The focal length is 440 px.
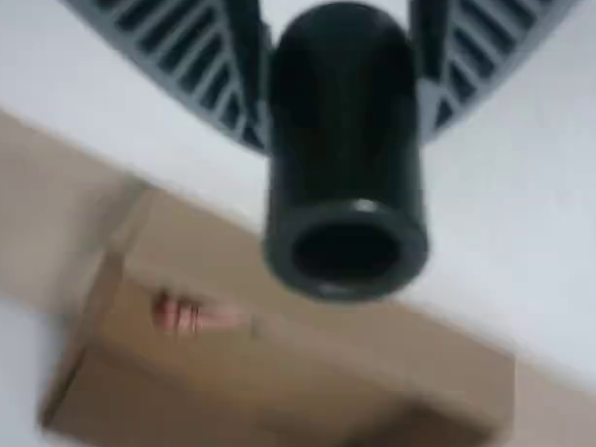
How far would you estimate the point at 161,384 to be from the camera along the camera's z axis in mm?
279

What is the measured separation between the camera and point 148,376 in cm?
28.2

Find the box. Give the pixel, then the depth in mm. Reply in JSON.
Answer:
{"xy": [275, 375], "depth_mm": 283}

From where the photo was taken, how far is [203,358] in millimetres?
291

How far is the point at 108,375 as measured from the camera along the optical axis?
282 millimetres

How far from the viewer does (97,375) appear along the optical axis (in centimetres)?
28.2

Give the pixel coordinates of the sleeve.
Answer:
[343, 152]
